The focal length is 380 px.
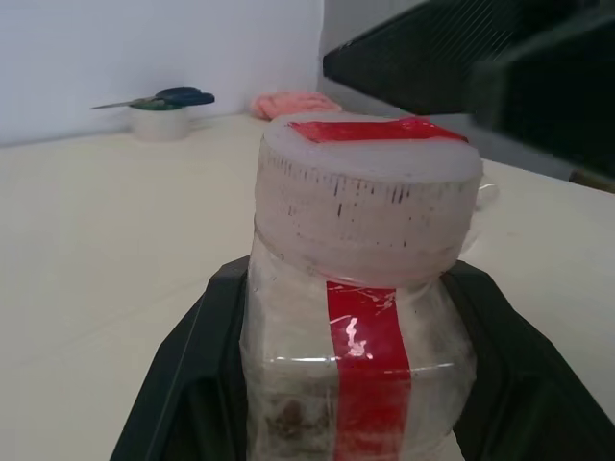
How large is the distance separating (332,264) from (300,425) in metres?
0.027

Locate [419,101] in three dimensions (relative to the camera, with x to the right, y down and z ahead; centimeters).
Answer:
(2.7, -3.1, 8.8)

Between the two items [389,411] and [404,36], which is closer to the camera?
[389,411]

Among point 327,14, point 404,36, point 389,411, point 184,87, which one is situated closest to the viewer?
point 389,411

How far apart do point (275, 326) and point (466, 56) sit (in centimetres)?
7.2

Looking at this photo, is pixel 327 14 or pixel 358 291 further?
pixel 327 14

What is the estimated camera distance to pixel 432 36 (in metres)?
0.082

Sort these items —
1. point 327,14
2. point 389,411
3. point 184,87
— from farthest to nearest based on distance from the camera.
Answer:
point 327,14 → point 184,87 → point 389,411

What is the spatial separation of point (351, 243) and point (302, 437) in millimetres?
33

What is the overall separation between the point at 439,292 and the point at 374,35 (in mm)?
57

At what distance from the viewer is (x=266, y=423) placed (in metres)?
0.062

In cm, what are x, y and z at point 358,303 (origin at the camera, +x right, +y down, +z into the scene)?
(0.9, 1.2, 6.2)

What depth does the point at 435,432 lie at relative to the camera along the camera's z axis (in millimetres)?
63

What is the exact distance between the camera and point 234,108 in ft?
2.399

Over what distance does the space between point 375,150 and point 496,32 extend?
0.160ft

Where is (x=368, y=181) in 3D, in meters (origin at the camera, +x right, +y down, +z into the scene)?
(0.009, -0.007, 0.054)

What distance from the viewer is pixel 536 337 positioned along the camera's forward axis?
2.45 inches

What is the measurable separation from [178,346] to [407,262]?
40 millimetres

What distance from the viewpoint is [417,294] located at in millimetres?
66

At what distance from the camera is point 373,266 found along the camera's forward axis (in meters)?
0.060

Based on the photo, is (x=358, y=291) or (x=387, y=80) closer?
(x=358, y=291)

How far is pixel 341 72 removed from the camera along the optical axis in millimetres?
86

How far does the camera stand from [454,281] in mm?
72
